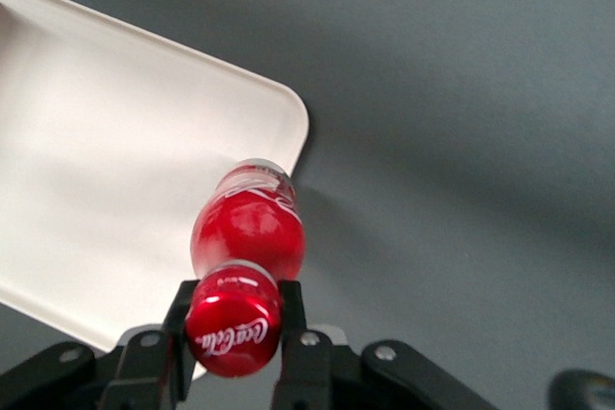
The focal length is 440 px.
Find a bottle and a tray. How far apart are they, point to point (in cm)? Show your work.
Bottle: pixel (246, 234), depth ~ 17.4 cm
Tray: pixel (109, 177), depth ~ 37.5 cm
Offset across the image ~ 12.5 cm
Depth offset = 37.5 - 17.4 = 20.1 cm
Straight-line distance = sqrt(offset across the image**2 + depth offset**2) = sqrt(12.5**2 + 20.1**2) = 23.7 cm
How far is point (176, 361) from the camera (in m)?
0.117
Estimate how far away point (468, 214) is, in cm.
35.4
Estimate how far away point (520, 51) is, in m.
0.354
